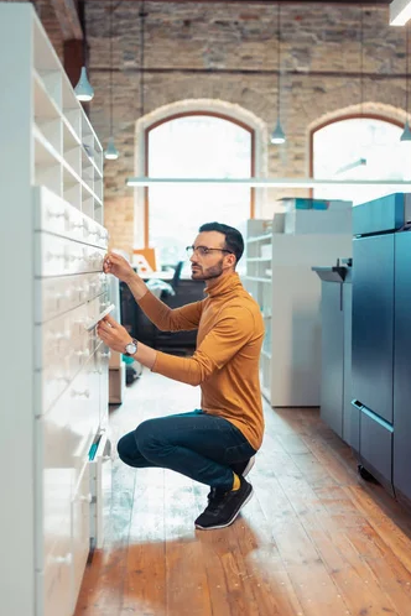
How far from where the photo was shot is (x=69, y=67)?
366 inches

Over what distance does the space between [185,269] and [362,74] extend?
3826 mm

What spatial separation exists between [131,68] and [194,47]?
3.13 feet

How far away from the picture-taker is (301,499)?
11.1 ft

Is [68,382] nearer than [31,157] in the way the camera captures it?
No

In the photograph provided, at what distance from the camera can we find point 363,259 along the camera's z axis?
355cm

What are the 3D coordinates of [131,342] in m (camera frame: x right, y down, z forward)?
(-0.28, 0.13, 2.58)

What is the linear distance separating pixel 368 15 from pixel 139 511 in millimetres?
8793

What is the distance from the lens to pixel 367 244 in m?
3.49

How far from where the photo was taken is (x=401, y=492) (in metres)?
3.00

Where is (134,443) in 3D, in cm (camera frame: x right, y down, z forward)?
(-32, 61, 312)

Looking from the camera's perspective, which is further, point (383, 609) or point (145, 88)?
point (145, 88)

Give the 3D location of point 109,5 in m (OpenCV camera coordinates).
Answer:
(-1.36, -4.28, 9.56)

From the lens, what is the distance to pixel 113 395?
5527mm

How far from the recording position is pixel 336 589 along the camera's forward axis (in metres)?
2.45

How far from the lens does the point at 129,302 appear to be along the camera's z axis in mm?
8819

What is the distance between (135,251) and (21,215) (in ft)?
26.2

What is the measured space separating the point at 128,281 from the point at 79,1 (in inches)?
298

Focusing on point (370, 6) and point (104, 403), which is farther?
point (370, 6)

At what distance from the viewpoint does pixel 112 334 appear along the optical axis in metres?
2.61

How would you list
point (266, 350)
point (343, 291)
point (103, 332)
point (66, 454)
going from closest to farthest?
point (66, 454), point (103, 332), point (343, 291), point (266, 350)

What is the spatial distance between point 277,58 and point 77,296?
8.53 metres

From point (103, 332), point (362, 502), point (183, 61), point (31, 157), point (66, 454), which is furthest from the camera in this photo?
point (183, 61)
